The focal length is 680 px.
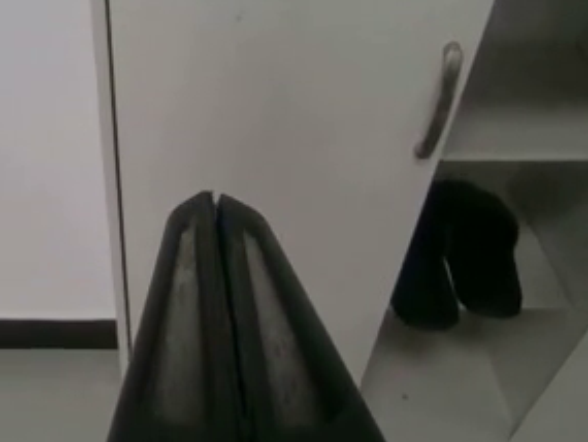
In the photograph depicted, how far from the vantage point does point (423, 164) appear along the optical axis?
0.503 m

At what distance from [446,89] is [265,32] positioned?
0.123 metres

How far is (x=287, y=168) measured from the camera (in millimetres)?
482

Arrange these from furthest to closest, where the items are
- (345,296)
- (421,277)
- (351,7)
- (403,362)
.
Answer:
1. (403,362)
2. (421,277)
3. (345,296)
4. (351,7)

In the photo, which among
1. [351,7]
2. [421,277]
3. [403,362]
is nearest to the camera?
[351,7]

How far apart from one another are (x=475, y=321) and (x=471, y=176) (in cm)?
21.7

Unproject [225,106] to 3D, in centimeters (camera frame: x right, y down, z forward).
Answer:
(-4.5, -7.3, 43.7)

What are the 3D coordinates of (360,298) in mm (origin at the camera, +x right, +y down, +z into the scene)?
(53, 66, 596)

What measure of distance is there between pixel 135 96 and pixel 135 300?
0.632 feet

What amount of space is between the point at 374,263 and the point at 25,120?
411 mm

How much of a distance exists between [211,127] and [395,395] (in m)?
0.539

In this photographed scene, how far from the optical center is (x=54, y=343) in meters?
0.962

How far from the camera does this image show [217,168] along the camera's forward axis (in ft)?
1.544

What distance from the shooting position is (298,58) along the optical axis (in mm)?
424

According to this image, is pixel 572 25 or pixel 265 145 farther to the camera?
pixel 572 25

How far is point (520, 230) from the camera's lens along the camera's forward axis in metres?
0.833

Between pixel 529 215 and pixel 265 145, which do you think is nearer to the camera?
pixel 265 145

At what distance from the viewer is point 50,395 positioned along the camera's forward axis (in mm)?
921

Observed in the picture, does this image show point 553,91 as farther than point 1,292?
No

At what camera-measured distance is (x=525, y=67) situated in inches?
28.24

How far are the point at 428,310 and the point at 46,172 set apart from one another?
448 mm

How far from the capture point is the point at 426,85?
1.501 ft

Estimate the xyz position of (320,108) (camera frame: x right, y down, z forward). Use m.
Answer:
(0.015, -0.072, 0.453)
